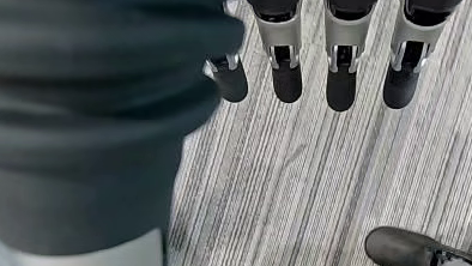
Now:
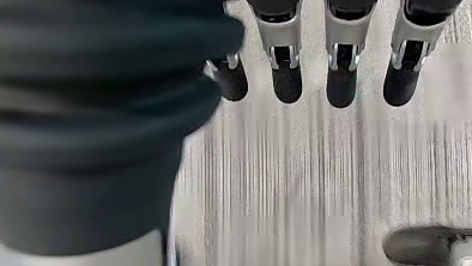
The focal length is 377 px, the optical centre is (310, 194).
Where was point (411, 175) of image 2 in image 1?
[416, 178]
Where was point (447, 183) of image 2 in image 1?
[448, 197]
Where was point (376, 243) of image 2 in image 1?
[360, 234]
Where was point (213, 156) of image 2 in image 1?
hidden
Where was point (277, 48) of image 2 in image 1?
on the gripper
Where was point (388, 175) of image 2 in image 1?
[393, 171]
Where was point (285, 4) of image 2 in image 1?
on the gripper
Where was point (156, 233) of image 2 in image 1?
on the gripper
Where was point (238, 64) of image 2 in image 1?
on the gripper
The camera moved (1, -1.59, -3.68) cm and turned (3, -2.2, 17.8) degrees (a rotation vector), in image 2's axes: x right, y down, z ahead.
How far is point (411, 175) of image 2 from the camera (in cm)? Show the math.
In image 1: (416, 178)
Lens distortion: small
Corrected for the turn = (416, 178) rotated by (-3, 2.2, -17.8) degrees = (424, 163)
Shift in x = 424 - 411 = 13 px
Pixels from centre = 424 - 310 = 114 px
Depth = (focal length * move right - pixels from centre * move ahead) / shift = (377 * 1 - 114 * (-3.68)) / 13 = (377 - (-419.52)) / 13 = 796.52 / 13 = 61.3 cm
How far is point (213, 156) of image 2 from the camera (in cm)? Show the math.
In image 1: hidden, so can't triangulate
Depth: about 69.3 cm
